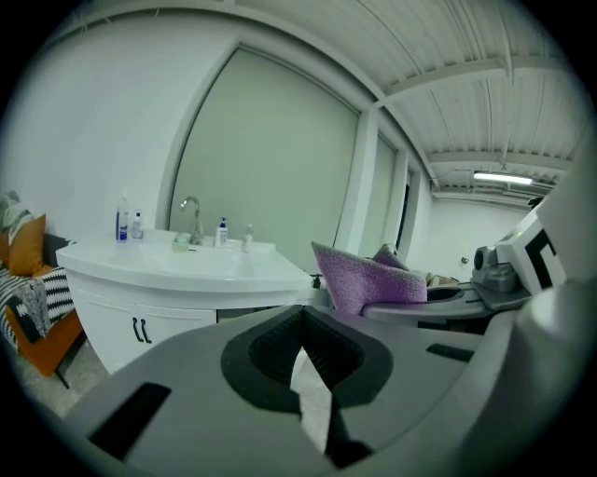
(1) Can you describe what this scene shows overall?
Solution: A wide, round fisheye view shows a room with pale walls and a ribbed ceiling. A white sink cabinet with several bottles stands on the left, near an orange seat with patterned fabric. Grey gripper parts fill the foreground, and a fuzzy purple item sits to the right of the sink.
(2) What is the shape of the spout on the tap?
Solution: The spout curves over in an arch.
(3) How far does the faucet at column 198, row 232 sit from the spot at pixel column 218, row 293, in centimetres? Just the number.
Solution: 42.1
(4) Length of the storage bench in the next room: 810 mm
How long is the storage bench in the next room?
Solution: 810 mm
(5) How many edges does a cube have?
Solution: 12 edges
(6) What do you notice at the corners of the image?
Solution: They are black from the fisheye lens.
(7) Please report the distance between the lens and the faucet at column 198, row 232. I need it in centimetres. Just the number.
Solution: 66.5
